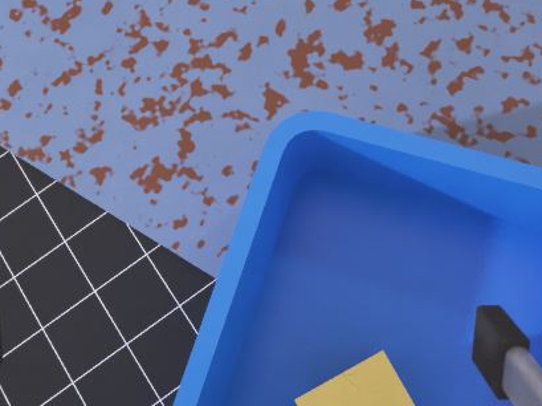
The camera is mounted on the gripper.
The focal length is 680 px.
straight-line distance pixel (x=304, y=368) to the bin at (x=410, y=288) - 2.1 inches
pixel (x=308, y=252) depth estimate - 11.2 inches
distance pixel (x=308, y=252) to pixel (x=54, y=390) - 4.7 inches
the bin at (x=410, y=288) depth - 10.9 inches
